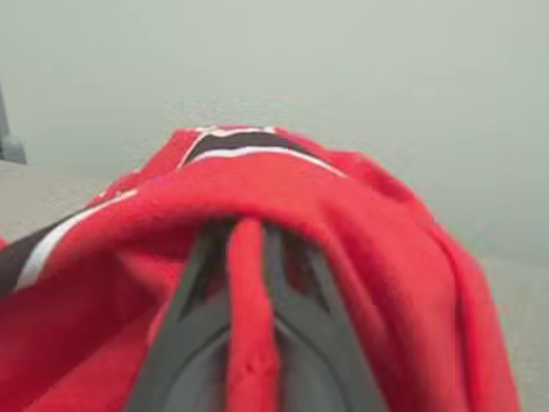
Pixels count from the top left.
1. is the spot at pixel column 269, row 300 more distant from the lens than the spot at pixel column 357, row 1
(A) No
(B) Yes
(A) No
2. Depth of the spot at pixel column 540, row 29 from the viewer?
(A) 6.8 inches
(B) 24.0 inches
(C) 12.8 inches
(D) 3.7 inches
(B) 24.0 inches
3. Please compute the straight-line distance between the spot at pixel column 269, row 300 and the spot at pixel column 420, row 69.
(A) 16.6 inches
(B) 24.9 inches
(B) 24.9 inches
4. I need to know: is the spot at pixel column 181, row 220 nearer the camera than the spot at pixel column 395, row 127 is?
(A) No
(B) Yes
(B) Yes
